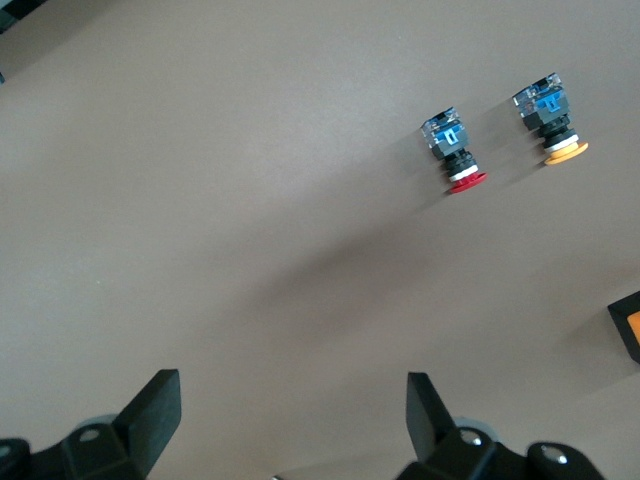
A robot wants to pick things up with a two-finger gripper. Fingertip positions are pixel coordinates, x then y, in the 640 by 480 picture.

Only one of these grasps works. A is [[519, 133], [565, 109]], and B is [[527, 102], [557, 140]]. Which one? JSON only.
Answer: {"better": "A", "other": "too_narrow"}

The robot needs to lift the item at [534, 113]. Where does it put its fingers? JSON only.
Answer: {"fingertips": [[528, 78], [548, 165]]}

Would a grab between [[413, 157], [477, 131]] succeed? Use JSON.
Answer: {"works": true}

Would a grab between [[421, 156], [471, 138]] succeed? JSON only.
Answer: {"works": true}

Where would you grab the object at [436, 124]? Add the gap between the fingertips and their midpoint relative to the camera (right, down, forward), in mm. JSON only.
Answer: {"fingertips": [[426, 163], [472, 138]], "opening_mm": 52, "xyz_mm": [131, -93, 398]}

